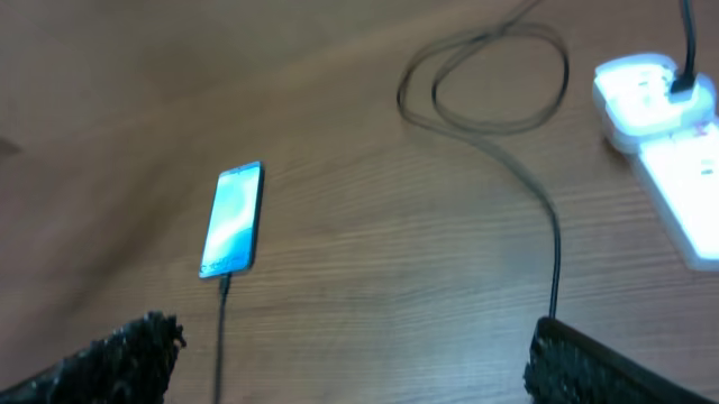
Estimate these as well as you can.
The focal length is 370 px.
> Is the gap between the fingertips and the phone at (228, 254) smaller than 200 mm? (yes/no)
no
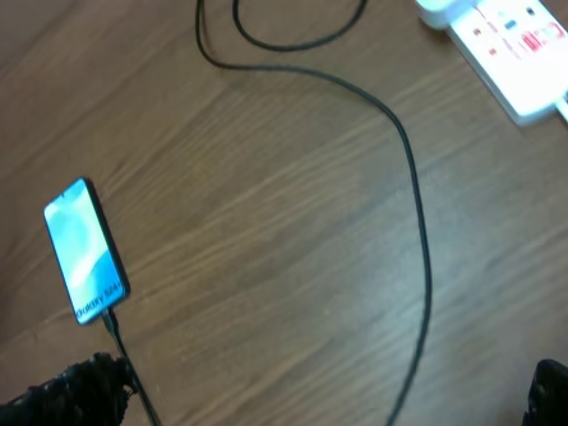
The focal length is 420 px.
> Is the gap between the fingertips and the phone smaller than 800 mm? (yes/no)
yes
